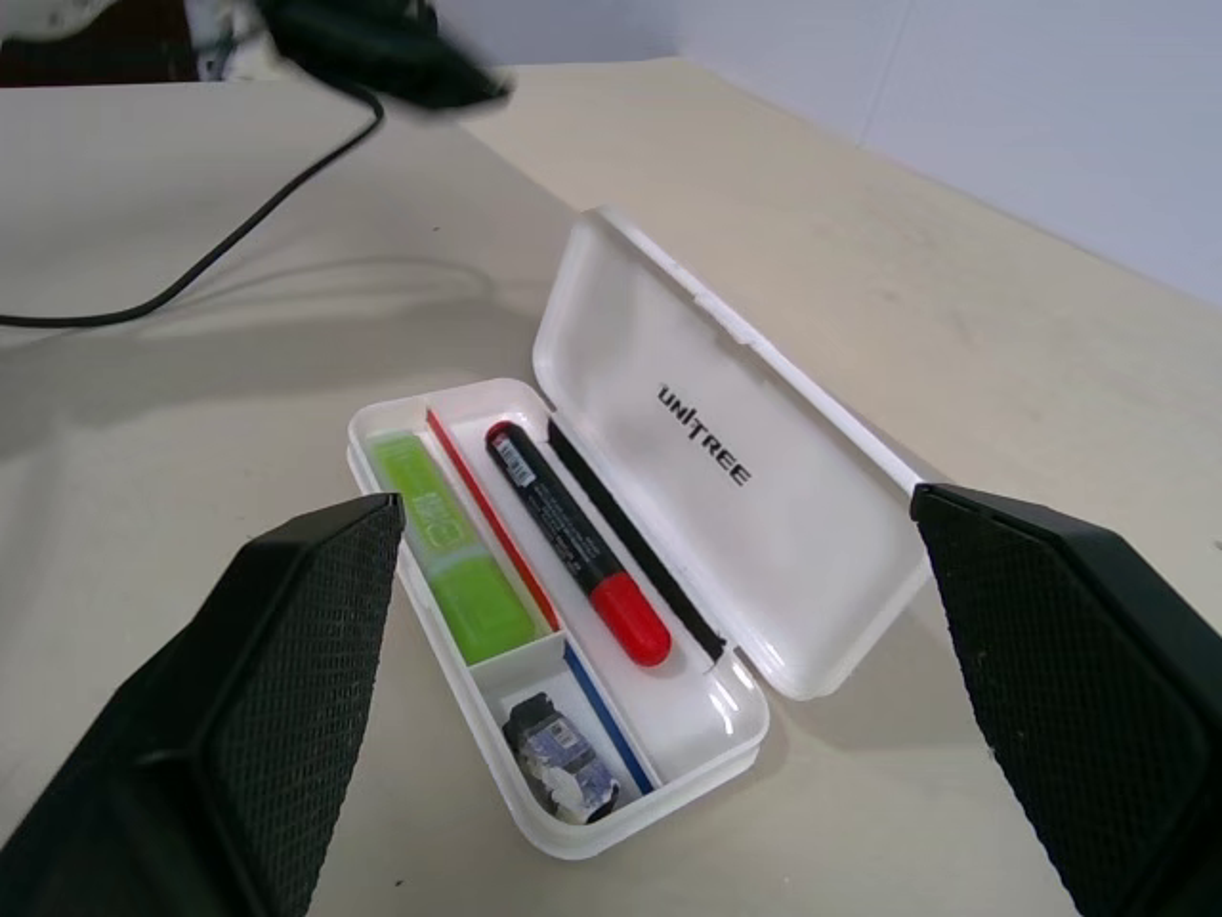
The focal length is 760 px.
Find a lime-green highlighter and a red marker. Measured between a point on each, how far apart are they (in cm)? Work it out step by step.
Lime-green highlighter: at (489, 621), depth ≈ 25.4 cm
Red marker: at (596, 568), depth ≈ 27.3 cm
Gap across the image ≈ 3.9 cm
Depth gap = 27.3 - 25.4 = 1.9 cm
Total distance = sqrt(gap across the image^2 + depth gap^2) = sqrt(3.9^2 + 1.9^2) = 4.3 cm
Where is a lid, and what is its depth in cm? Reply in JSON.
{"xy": [766, 497], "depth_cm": 24.9}
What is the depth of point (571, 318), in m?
0.331
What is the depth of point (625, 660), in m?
0.262
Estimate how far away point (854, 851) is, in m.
0.221
